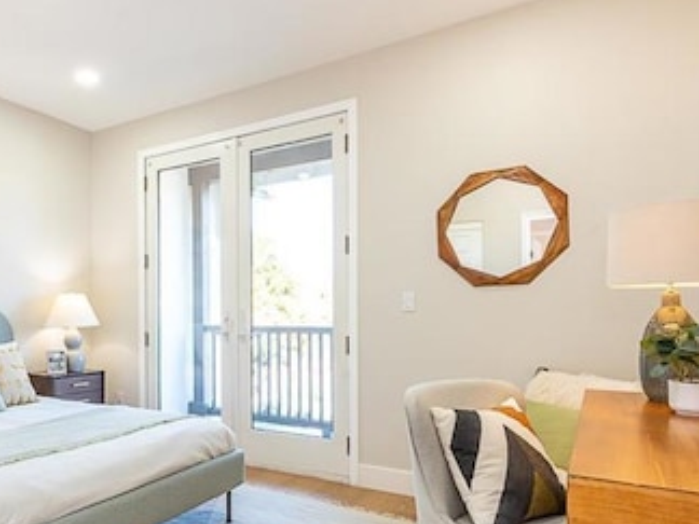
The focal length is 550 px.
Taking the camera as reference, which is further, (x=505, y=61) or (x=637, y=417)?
(x=505, y=61)

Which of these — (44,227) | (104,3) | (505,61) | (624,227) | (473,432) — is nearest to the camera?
(473,432)

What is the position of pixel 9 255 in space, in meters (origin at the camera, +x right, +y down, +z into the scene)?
(-2.61, -0.07, 3.77)

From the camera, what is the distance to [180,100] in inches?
165

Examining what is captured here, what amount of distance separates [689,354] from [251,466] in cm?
289

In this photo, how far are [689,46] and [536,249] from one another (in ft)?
3.58

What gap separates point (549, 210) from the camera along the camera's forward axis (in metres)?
3.28

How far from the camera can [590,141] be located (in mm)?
3246

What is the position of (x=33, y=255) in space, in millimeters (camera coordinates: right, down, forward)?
(-2529, -66, 3969)

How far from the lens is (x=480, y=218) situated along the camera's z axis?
134 inches

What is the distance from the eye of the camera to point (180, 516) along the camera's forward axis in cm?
249

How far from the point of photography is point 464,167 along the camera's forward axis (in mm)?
3462

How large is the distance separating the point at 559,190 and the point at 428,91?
37.5 inches

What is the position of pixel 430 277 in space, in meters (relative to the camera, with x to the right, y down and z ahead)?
(0.43, 0.11, 3.47)

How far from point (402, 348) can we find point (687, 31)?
6.62 feet

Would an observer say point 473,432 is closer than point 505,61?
Yes

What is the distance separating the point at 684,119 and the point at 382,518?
7.95 feet

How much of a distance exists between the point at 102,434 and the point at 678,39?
325cm

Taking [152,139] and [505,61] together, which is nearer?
[505,61]

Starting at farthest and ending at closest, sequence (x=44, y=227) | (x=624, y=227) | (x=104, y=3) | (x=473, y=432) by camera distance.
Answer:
(x=44, y=227), (x=104, y=3), (x=624, y=227), (x=473, y=432)

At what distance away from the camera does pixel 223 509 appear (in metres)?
2.89

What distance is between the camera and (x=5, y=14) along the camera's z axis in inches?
110

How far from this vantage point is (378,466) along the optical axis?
3.48 metres
